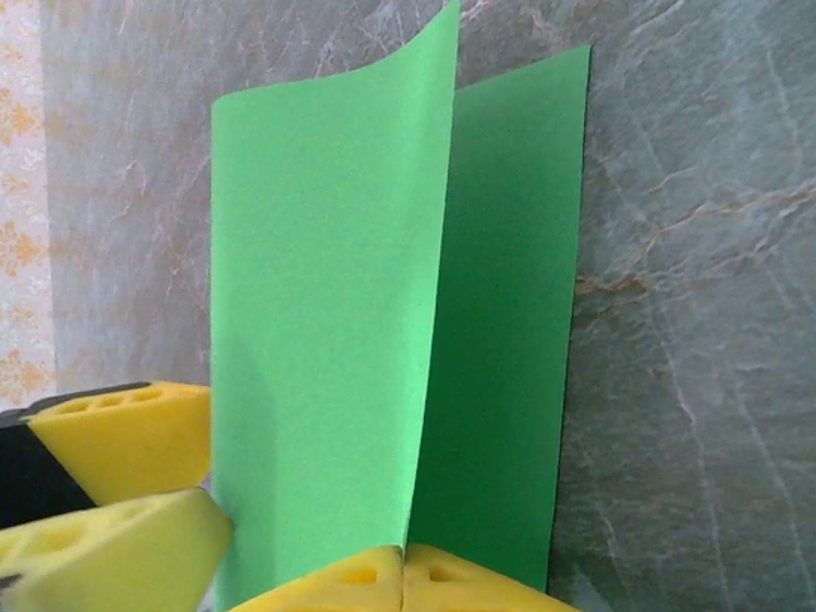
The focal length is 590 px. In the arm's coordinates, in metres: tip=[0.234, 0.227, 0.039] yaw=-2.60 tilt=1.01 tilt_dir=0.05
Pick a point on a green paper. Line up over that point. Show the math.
Green paper: at (484, 502)
Where the gripper would land: (496, 547)
Offset right in the image ≈ -0.003 m
Offset up in the image ≈ 0.009 m
Image right, in the arm's axes = (cos(yaw), sin(yaw)) = (cos(-2.60), sin(-2.60)) = (-0.857, -0.516)
Image up, in the arm's axes = (-sin(yaw), cos(yaw)) = (0.516, -0.857)
Move = offset right × image right + offset up × image up = -0.003 × (-0.857, -0.516) + 0.009 × (0.516, -0.857) = (0.007, -0.006) m
Target = tip + move = (0.234, 0.227) + (0.007, -0.006) = (0.241, 0.221) m
Length of the move = √(0.007² + (-0.006)²) = 0.009 m
Already lined up (within 0.02 m)? 0.009 < 0.02, so yes
